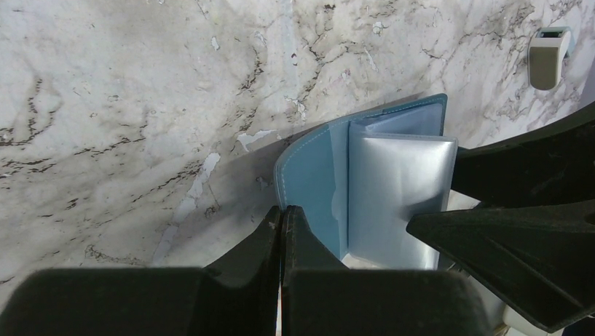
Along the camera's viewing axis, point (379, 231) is 19.4cm out.
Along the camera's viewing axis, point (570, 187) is 18.6cm out.
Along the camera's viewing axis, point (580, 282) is 14.0cm out.
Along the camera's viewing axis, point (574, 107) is 51.9cm out.
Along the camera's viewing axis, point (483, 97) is 29.4cm out.
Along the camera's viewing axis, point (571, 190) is 18.6cm out.
